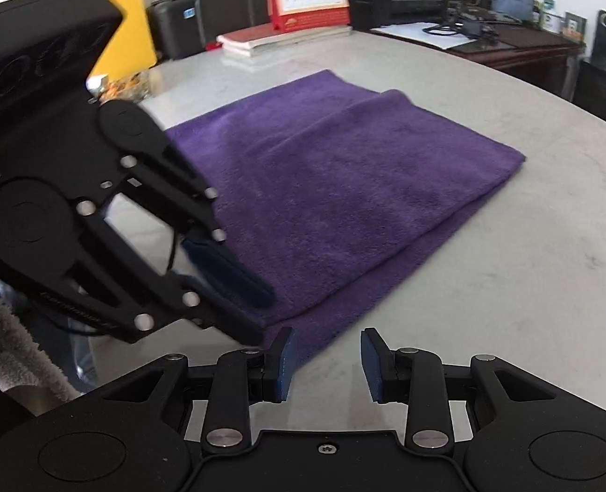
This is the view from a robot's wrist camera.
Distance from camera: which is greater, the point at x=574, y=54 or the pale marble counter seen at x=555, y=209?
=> My answer is the point at x=574, y=54.
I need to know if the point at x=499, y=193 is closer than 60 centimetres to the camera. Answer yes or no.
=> yes
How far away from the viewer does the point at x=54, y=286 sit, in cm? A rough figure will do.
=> Depth: 11 centimetres.
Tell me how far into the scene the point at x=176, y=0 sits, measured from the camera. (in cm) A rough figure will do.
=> Somewhere near 63 centimetres.
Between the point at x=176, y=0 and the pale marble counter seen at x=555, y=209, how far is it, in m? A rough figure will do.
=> Around 0.85 metres, point to point.
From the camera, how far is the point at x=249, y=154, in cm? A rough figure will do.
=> 33 centimetres or so.
